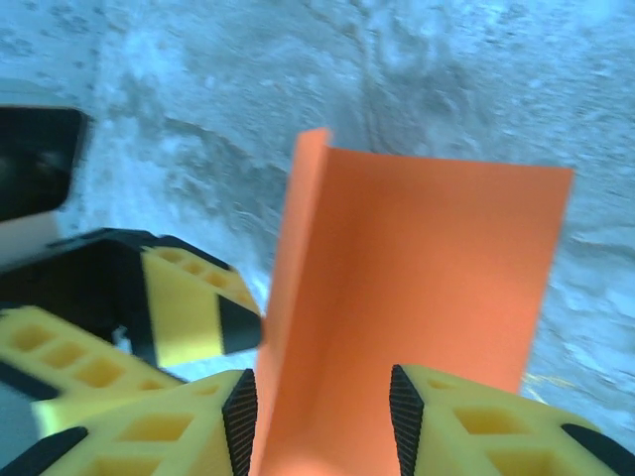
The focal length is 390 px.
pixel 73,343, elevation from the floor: 0.120 metres.
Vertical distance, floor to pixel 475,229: 0.000 metres.
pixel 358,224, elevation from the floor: 0.000 metres.
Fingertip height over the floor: 0.080 metres.
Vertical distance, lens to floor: 0.147 metres.
